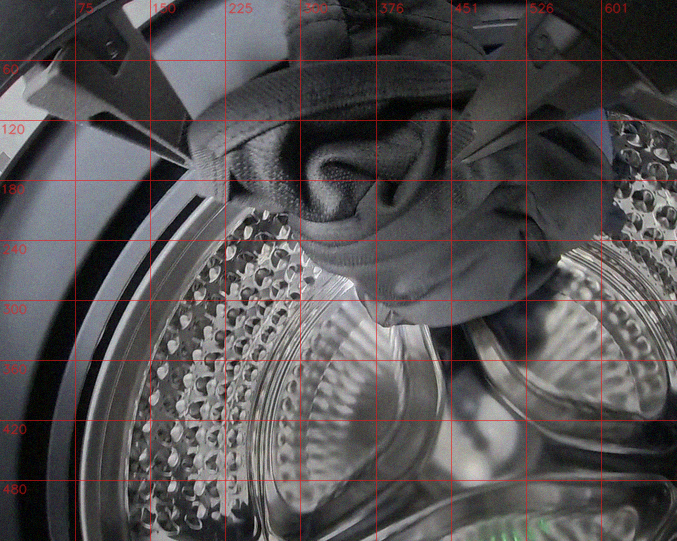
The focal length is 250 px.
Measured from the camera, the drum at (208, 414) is 8.1 inches away.
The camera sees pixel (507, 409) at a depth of 6.5 inches.
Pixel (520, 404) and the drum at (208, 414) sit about 11.6 inches from each other.
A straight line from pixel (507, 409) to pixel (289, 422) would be 9.7 inches long.
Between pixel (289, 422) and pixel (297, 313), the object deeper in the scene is pixel (297, 313).
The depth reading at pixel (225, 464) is 7.8 inches.
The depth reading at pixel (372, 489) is 6.7 inches.
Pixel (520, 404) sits 6.3 inches from the camera.
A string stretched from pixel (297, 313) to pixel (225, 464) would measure 8.1 inches.
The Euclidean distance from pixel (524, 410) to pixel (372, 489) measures 5.9 inches.
